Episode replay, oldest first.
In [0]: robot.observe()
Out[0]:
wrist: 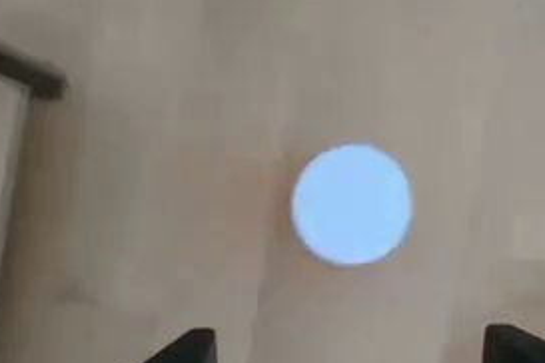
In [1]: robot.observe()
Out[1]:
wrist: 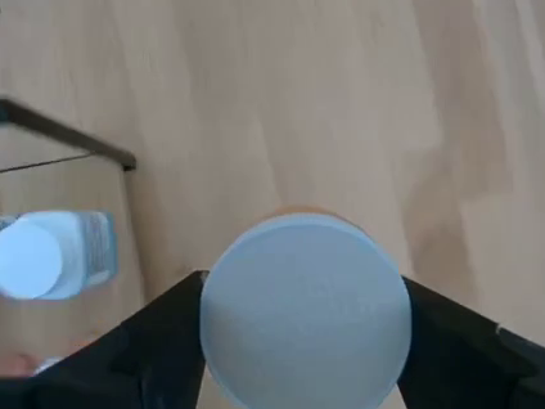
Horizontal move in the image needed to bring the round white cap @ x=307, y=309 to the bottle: left.
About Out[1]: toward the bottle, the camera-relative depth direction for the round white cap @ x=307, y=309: farther
